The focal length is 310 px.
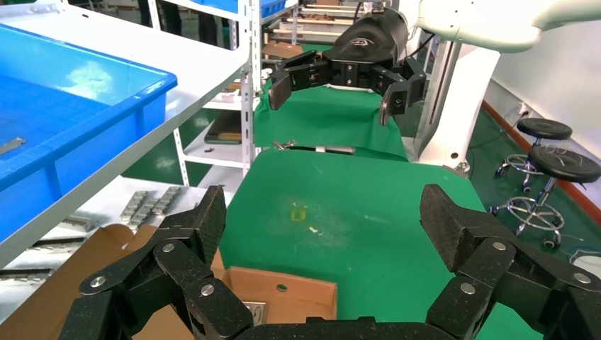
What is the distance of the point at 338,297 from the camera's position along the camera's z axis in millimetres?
524

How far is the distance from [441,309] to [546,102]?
10.561 ft

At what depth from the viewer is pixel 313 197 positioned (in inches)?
29.42

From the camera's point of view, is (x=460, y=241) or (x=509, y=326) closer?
(x=460, y=241)

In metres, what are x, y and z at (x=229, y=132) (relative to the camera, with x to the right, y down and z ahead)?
(-0.442, -0.256, 1.895)

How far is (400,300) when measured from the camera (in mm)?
527

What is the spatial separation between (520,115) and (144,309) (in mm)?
3480

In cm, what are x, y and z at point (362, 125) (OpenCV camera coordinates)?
(27.5, -21.7, 138.9)

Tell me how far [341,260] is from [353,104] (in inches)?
35.30

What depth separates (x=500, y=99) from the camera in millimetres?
3195

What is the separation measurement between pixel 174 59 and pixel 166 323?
0.505 metres

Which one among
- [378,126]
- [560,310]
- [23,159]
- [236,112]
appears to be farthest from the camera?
[236,112]

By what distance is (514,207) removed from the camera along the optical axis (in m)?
1.940

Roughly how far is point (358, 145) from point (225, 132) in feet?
2.916

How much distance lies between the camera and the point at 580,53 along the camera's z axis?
7.393 ft

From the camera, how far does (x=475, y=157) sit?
262.4cm

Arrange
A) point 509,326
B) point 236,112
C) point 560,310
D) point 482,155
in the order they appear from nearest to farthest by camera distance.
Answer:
point 560,310, point 509,326, point 236,112, point 482,155

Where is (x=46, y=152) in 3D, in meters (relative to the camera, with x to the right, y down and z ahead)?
(-0.208, -0.017, 0.249)

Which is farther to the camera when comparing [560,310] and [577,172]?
[577,172]

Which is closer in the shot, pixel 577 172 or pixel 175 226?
pixel 175 226

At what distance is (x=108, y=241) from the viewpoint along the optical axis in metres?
0.489

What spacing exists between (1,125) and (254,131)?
1058 mm

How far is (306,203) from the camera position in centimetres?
72.9
